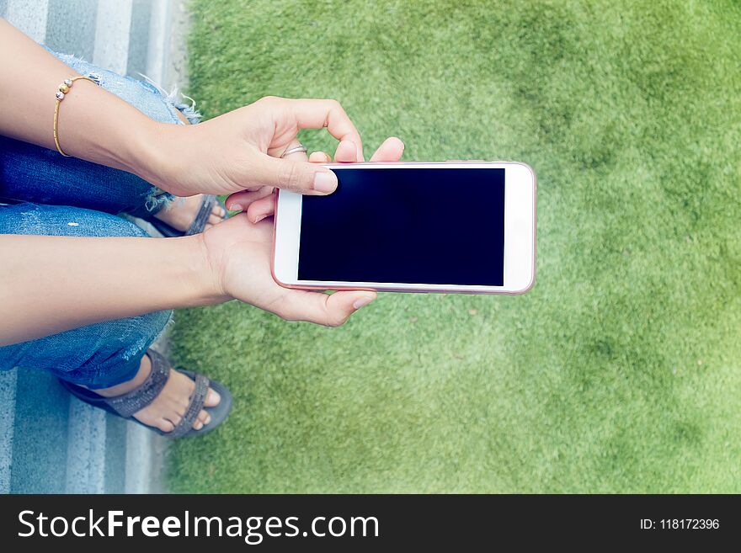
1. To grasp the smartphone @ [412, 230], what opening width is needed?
approximately 7.3 cm
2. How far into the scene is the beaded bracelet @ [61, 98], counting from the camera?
approximately 42.4 cm
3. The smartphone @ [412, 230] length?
approximately 14.9 cm
